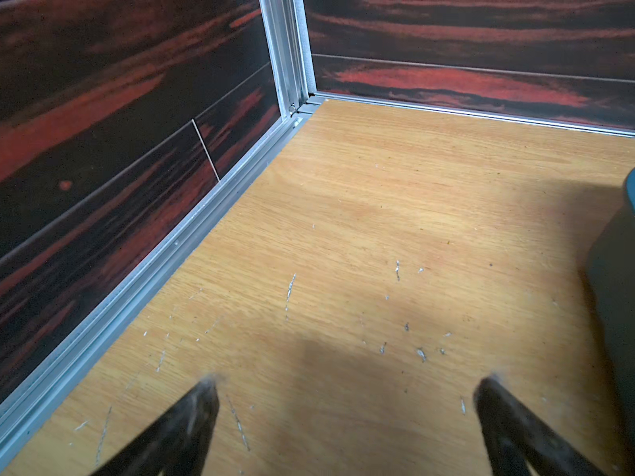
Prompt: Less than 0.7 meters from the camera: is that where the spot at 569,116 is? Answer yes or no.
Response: yes

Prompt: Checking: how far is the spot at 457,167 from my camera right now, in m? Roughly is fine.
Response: 0.27 meters

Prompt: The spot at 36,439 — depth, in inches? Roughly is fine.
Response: 7 inches

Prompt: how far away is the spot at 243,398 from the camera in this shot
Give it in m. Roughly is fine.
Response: 0.17 meters

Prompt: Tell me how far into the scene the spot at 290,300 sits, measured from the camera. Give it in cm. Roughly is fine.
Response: 20 centimeters

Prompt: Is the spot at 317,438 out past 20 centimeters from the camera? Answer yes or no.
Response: no

